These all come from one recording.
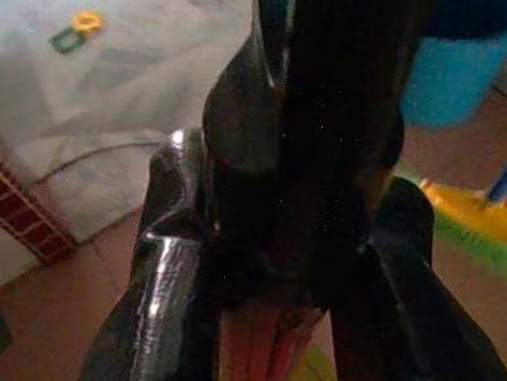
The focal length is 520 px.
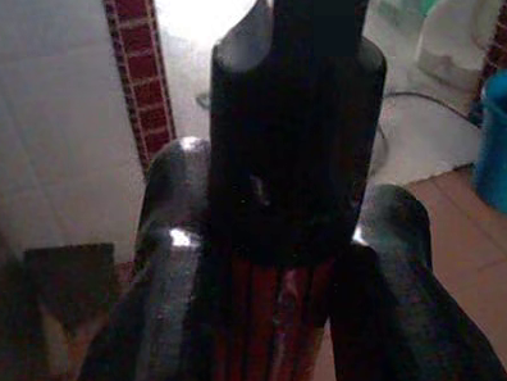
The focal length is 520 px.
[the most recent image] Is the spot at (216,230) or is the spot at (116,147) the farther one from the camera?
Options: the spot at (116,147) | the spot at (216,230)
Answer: the spot at (116,147)
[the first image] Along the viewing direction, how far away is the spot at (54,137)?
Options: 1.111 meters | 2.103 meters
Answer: 1.111 meters
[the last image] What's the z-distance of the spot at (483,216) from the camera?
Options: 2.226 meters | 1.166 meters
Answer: 1.166 meters
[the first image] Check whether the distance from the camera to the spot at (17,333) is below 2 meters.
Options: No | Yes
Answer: Yes
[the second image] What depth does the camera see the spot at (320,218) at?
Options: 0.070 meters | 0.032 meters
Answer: 0.070 meters
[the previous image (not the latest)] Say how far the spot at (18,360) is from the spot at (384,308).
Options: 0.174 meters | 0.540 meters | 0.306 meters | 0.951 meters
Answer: 0.951 meters
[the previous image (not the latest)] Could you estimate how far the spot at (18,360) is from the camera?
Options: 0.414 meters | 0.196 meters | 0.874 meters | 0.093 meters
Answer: 0.874 meters
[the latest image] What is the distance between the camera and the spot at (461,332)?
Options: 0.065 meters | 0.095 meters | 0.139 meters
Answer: 0.065 meters
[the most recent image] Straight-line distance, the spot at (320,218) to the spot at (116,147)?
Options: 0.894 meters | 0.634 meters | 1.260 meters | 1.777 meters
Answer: 0.894 meters
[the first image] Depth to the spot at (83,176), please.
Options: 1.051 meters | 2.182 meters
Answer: 1.051 meters
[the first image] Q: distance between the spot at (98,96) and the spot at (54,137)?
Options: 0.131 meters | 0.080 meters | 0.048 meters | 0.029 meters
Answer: 0.131 meters
